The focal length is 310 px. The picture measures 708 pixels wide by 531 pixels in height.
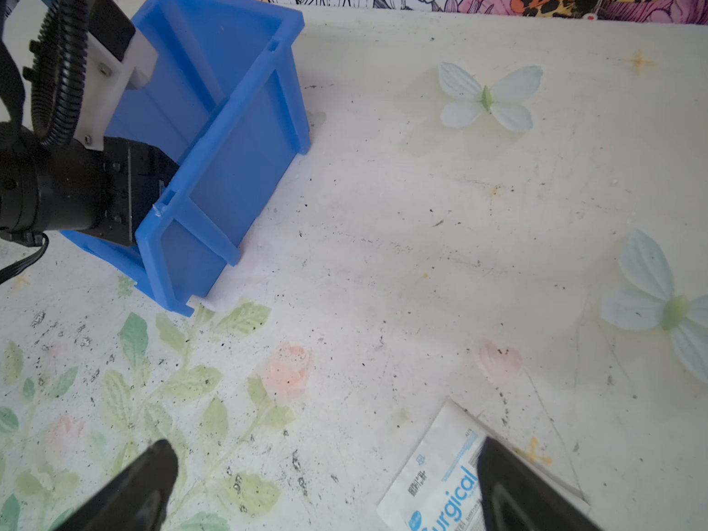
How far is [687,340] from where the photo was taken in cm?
25.6

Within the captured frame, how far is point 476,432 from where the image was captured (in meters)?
0.237

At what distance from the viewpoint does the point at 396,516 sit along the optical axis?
225 millimetres

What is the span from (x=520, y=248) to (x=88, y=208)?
337mm

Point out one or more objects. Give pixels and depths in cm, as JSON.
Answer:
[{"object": "table", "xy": [417, 204], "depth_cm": 30.8}, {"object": "surgical packet", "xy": [435, 485], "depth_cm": 22.9}]

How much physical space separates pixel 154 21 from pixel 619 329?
1.536 ft

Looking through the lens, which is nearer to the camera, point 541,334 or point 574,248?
point 541,334

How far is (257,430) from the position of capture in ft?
0.828

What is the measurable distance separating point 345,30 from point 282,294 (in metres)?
0.318

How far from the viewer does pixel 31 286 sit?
314 mm

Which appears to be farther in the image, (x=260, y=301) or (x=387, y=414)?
(x=260, y=301)

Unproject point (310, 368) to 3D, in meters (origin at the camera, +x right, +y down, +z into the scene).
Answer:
(-0.040, 0.086, 0.266)

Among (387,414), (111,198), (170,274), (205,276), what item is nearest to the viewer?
(111,198)

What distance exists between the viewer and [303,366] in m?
0.267

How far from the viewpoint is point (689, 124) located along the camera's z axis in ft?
1.028

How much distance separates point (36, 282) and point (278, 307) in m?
0.291

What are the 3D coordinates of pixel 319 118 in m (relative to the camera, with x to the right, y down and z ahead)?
(-0.041, -0.154, 0.350)

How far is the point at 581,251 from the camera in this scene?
0.283 m
